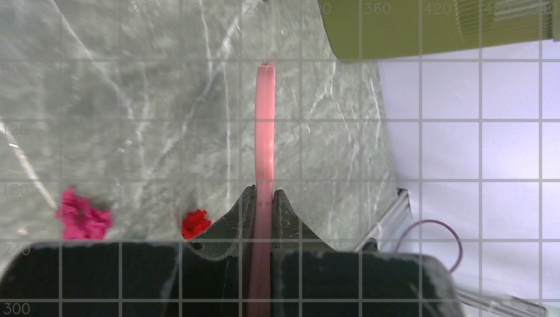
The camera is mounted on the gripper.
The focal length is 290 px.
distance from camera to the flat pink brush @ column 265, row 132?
5.7 inches.
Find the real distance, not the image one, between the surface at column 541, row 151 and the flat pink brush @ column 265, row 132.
23.5 inches.
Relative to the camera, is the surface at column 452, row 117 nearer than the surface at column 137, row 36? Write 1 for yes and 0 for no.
0
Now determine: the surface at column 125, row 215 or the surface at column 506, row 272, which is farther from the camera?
The surface at column 506, row 272.
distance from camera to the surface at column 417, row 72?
23.1 inches.
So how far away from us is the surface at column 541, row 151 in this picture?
19.8 inches.
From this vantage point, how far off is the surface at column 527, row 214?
22.2 inches.
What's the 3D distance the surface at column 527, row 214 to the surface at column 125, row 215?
28.0 inches.
